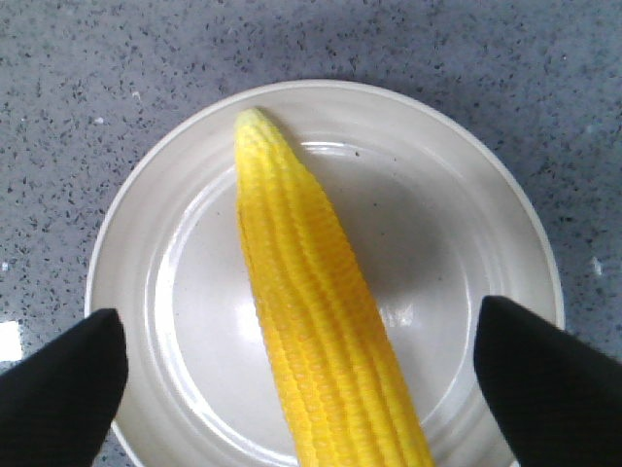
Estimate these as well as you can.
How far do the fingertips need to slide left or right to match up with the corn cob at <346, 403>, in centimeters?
Right 1.6 centimeters.
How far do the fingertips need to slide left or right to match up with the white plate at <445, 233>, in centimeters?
Right 6.4 centimeters.
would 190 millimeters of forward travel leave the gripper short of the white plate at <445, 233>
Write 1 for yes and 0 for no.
0
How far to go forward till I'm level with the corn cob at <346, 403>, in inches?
1.1 inches.
